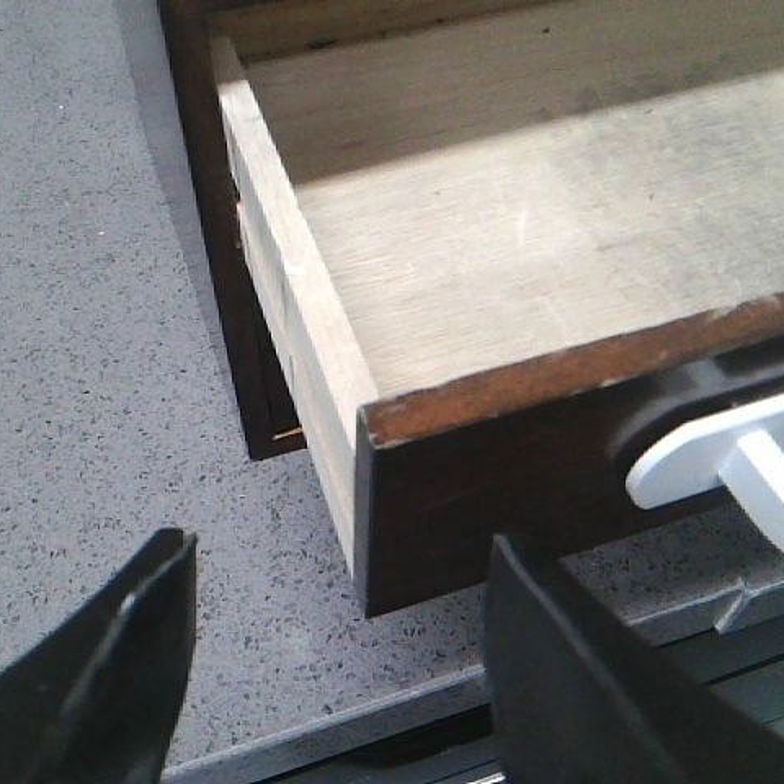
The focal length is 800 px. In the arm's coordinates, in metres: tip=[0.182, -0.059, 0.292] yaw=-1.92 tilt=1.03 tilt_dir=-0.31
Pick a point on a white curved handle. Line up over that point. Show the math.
White curved handle: at (750, 466)
Going straight down, the gripper lands: below the picture
Error right in the picture ≈ 0.080 m
Error up in the picture ≈ 0.038 m
Picture right, in the arm's axes = (cos(yaw), sin(yaw)) = (cos(-1.92), sin(-1.92)) = (-0.342, -0.940)
Picture up, in the arm's axes = (-sin(yaw), cos(yaw)) = (0.940, -0.342)
Move = error right × picture right + error up × picture up = 0.080 × (-0.342, -0.940) + 0.038 × (0.940, -0.342) = (0.008, -0.088) m
Target = tip + move = (0.182, -0.059) + (0.008, -0.088) = (0.190, -0.147) m
Distance to move = √(0.008² + (-0.088)²) = 0.088 m
Lined up already (within 0.02 m)? 0.088 ≥ 0.02, so no
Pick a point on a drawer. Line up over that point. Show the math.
Drawer: at (505, 474)
Going straight down, the gripper lands: below the picture
Error right in the picture ≈ 0.030 m
Error up in the picture ≈ 0.033 m
Picture right, in the arm's axes = (cos(yaw), sin(yaw)) = (cos(-1.92), sin(-1.92)) = (-0.342, -0.940)
Picture up, in the arm's axes = (-sin(yaw), cos(yaw)) = (0.940, -0.342)
Move = error right × picture right + error up × picture up = 0.030 × (-0.342, -0.940) + 0.033 × (0.940, -0.342) = (0.021, -0.039) m
Target = tip + move = (0.182, -0.059) + (0.021, -0.039) = (0.203, -0.098) m
Distance to move = √(0.021² + (-0.039)²) = 0.044 m
Lined up already (within 0.02 m)? 0.044 ≥ 0.02, so no
